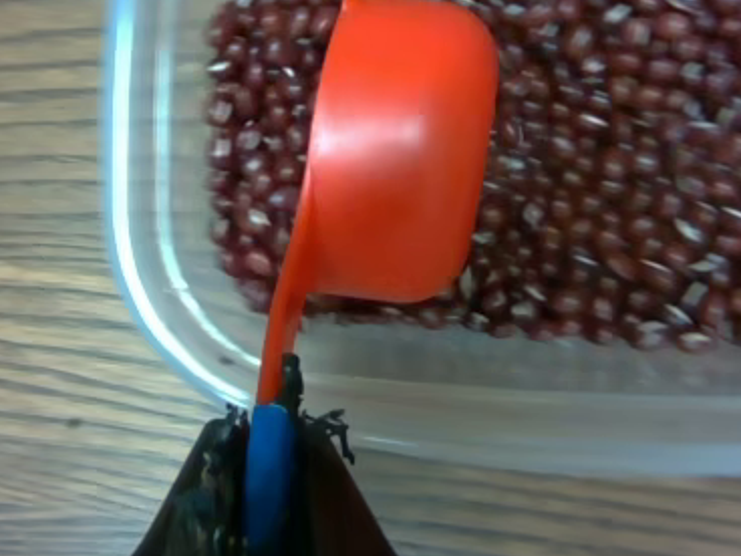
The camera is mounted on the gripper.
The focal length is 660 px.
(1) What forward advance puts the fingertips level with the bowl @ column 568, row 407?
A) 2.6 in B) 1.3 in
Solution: A
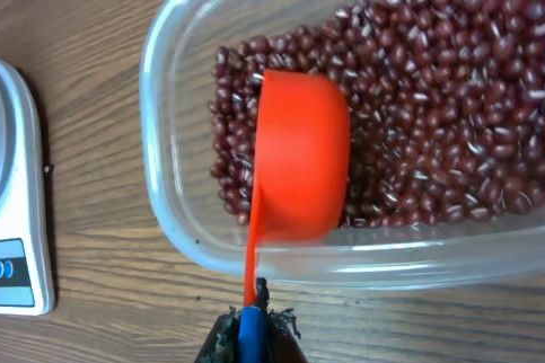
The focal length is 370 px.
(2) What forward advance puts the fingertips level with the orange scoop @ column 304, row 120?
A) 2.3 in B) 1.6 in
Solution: B
